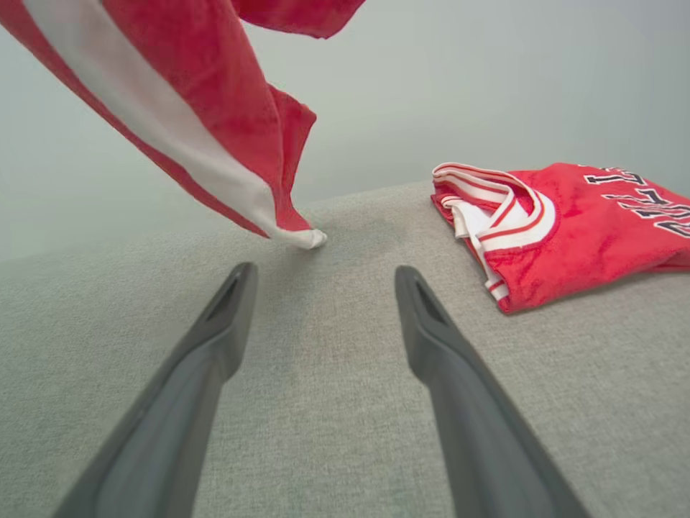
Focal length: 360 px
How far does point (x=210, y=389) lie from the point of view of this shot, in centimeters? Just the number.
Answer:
7.1
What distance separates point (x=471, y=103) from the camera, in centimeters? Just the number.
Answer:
65.6
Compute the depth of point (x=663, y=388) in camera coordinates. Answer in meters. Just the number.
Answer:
0.187
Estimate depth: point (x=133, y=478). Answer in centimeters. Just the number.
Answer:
5.1
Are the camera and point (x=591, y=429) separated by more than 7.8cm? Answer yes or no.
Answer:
Yes
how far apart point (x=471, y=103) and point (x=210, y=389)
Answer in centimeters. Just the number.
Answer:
71.3
